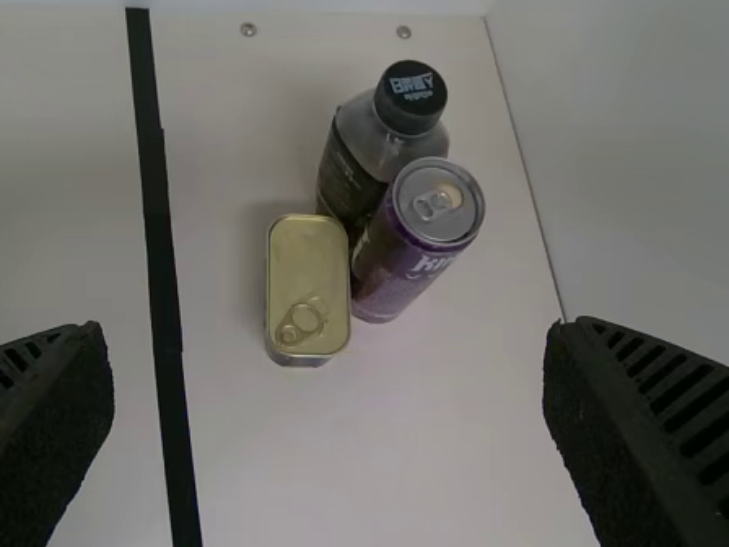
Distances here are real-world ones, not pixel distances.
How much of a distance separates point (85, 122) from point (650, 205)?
41.3 centimetres

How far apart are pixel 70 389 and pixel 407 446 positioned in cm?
38.4

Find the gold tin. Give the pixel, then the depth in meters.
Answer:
(308,280), 0.434 meters

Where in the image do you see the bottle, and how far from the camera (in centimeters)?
[376,144], 38.4 centimeters

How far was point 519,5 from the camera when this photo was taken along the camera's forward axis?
21.92 inches

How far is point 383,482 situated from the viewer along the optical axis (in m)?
0.444

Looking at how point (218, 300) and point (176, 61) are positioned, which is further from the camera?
point (176, 61)

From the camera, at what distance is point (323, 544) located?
42.1cm

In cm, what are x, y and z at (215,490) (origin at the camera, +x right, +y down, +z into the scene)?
(-9.8, 14.3, 41.8)

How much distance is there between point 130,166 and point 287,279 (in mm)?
159

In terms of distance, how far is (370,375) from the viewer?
470 millimetres

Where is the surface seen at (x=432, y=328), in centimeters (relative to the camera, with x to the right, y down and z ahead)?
(5.2, 4.2, 49.4)

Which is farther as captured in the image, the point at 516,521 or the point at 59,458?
the point at 516,521

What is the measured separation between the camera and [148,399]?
42.9cm

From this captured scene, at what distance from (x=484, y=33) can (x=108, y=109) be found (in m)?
0.346

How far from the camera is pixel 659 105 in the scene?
1.354 feet

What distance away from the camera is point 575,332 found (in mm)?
101

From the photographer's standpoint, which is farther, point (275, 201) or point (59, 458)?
point (275, 201)

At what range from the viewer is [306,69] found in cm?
55.0
